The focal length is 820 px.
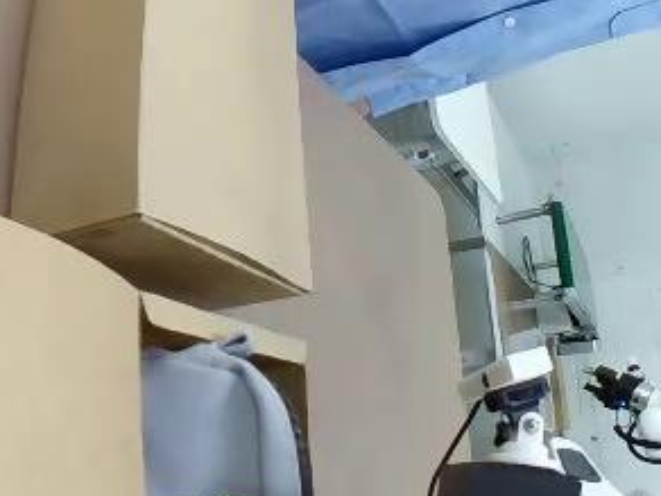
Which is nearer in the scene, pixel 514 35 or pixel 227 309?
pixel 227 309

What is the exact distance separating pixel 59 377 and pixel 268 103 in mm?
271

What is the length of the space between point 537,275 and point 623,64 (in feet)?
3.973

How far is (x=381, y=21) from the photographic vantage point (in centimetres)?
86.1

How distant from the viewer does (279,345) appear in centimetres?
49.1

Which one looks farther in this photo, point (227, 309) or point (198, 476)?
point (227, 309)

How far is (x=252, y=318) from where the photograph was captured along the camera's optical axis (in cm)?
64.4

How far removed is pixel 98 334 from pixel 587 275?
339.5cm

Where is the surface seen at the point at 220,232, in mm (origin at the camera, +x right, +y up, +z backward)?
(-57, 9, -426)

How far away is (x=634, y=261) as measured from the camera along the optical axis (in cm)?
342.1

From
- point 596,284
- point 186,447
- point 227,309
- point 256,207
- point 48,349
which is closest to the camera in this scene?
point 48,349

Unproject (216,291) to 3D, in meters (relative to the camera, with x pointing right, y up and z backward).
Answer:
(-0.071, -0.026, -0.506)

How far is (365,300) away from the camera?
889 mm

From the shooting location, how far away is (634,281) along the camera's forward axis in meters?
3.396

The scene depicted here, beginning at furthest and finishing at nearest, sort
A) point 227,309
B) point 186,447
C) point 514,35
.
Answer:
1. point 514,35
2. point 227,309
3. point 186,447

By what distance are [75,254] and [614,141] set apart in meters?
3.617

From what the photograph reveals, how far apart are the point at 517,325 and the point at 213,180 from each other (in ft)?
6.224

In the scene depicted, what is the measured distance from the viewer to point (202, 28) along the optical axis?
0.445 meters

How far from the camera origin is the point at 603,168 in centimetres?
358.9

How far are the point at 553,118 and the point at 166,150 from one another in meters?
3.322

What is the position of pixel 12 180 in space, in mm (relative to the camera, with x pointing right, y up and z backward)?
(-167, 37, -410)

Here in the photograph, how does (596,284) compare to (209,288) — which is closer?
(209,288)

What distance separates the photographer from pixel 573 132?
11.724 ft
